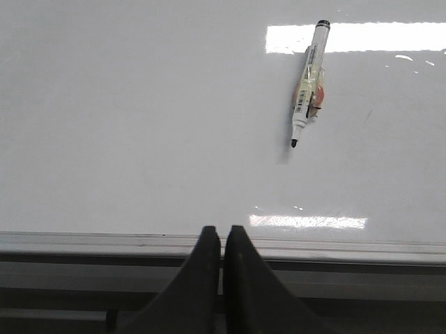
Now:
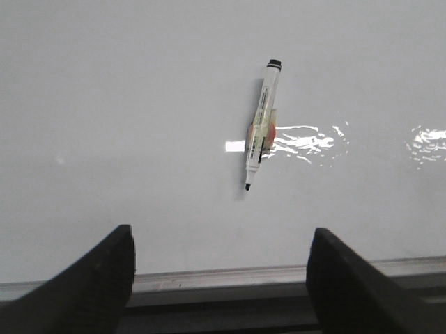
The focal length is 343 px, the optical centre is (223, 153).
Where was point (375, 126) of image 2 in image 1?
[433, 97]
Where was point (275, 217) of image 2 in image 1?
[323, 184]
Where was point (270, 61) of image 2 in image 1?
[319, 22]
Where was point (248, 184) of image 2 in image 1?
[294, 140]
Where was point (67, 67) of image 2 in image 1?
[120, 27]
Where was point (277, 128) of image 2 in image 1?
[325, 91]
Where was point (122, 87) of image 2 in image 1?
[170, 46]
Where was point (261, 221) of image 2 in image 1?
[307, 188]
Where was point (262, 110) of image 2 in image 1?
[310, 65]
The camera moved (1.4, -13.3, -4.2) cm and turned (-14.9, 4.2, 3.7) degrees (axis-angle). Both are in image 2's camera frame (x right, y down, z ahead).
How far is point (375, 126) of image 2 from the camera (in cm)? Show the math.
Match in image 1: (433, 97)
Lens distortion: small
Corrected for the turn = (433, 97) rotated by (14.9, -4.2, -3.7) degrees = (409, -10)
Parallax in y = -10 - 126 = -136 px
Pixels from centre = -10 - 153 = -163 px
Depth = (focal length × move down - pixels from centre × move ahead) / parallax = (343 × (-13.3) - (-163) × (-4.2)) / (-136) = (-4561.9 - 684.6) / (-136) = -5246.5 / (-136) = 38.6 cm
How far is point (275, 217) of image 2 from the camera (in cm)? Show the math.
Match in image 1: (323, 184)
Lens distortion: small
Corrected for the turn = (323, 184) rotated by (14.9, -4.2, -3.7) degrees = (296, 89)
Parallax in y = 89 - 217 = -128 px
Pixels from centre = 89 - 153 = -64 px
Depth = (focal length × move down - pixels from centre × move ahead) / parallax = (343 × (-13.3) - (-64) × (-4.2)) / (-128) = (-4561.9 - 268.8) / (-128) = -4830.7 / (-128) = 37.7 cm
